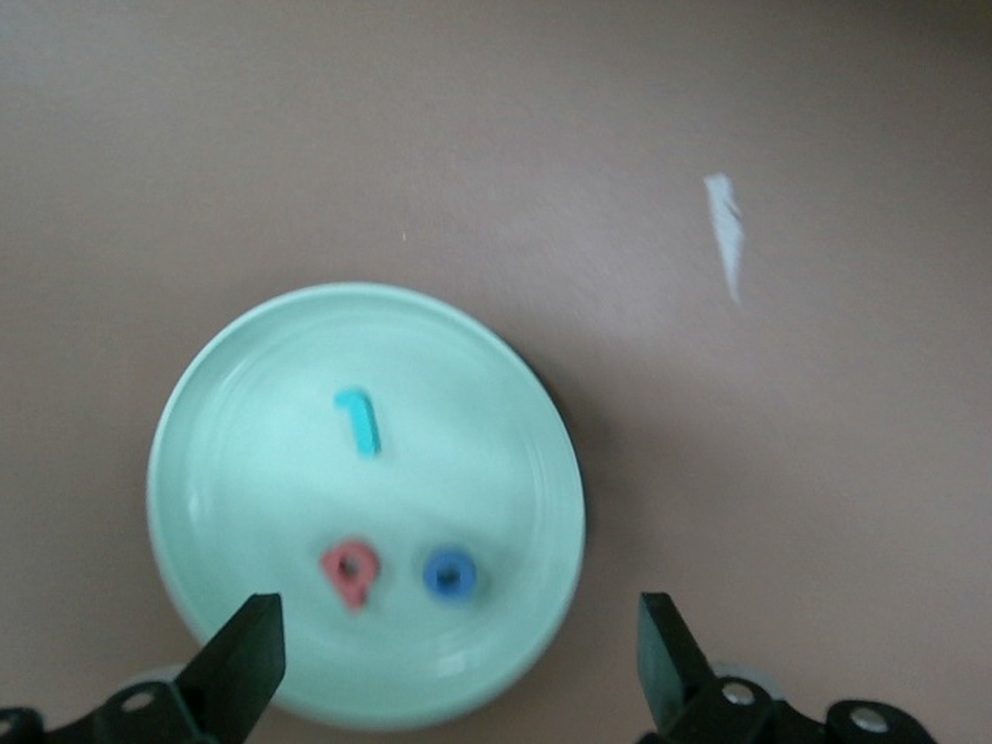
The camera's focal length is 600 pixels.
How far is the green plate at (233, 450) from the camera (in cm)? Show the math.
Real size ≈ 19.9 cm
Edges: (194, 361), (543, 649)
Apparent size = √((543 − 194)² + (649 − 361)²) = 452 px
Depth = focal length × real size ÷ apparent size = 600 × 19.9 ÷ 452 = 26.4 cm
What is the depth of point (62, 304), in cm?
29.6
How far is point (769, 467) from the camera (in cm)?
26.6
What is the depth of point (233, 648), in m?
0.122
